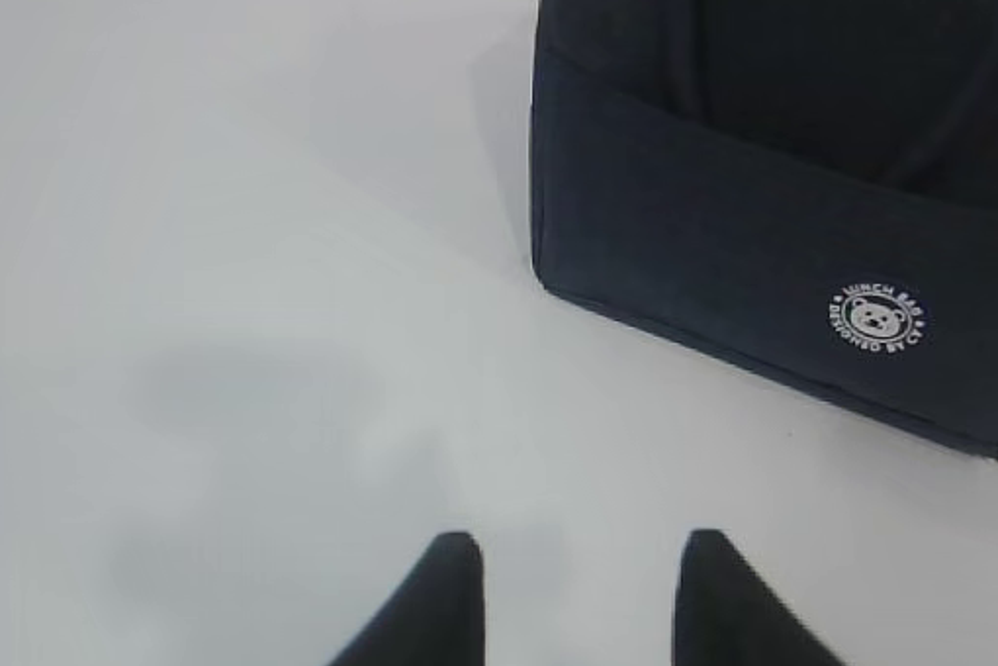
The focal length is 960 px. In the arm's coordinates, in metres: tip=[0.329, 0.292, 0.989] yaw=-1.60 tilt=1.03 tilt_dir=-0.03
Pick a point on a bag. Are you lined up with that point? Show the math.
Bag: at (854, 163)
Going straight down, the gripper lands: below the image
Gap right in the image: about 0.087 m
Gap up in the image: about 0.178 m
Image right, in the arm's axes = (cos(yaw), sin(yaw)) = (cos(-1.60), sin(-1.60)) = (-0.029, -1.000)
Image up, in the arm's axes = (-sin(yaw), cos(yaw)) = (1.000, -0.029)
Move = gap right * image right + gap up * image up = 0.087 * (-0.029, -1.000) + 0.178 * (1.000, -0.029) = (0.175, -0.092) m
New position = tip + move = (0.329, 0.292) + (0.175, -0.092) = (0.504, 0.200) m
Distance to move = sqrt(0.175^2 + (-0.092)^2) = 0.198 m
Lined up (within 0.02 m)? 0.198 >= 0.02, so no
